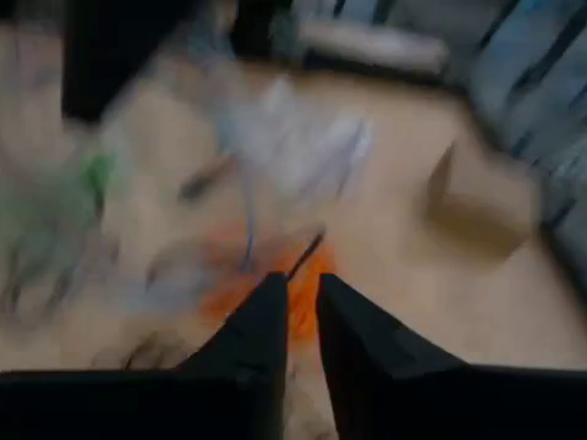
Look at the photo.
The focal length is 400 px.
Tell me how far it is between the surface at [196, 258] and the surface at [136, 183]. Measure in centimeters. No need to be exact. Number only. 11
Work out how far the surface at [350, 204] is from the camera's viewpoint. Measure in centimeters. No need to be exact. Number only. 47
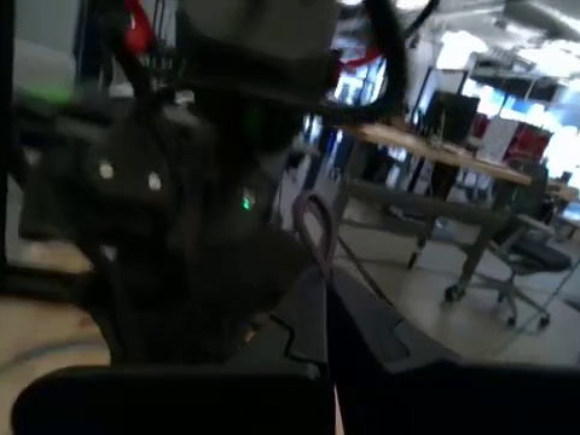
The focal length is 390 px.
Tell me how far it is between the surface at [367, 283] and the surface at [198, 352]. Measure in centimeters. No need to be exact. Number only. 285
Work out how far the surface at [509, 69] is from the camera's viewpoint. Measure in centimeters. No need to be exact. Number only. 496
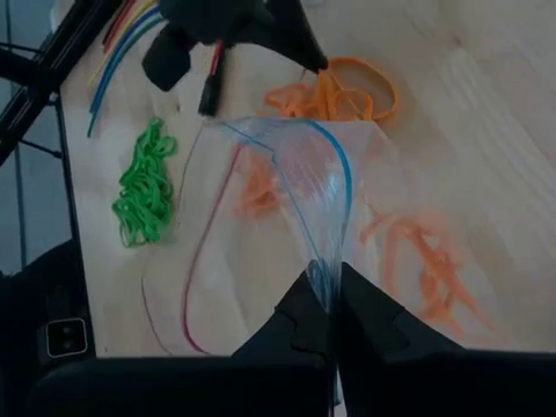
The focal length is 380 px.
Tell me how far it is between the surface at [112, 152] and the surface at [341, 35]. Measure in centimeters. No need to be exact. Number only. 34
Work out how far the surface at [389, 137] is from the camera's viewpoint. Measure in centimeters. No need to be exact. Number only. 27
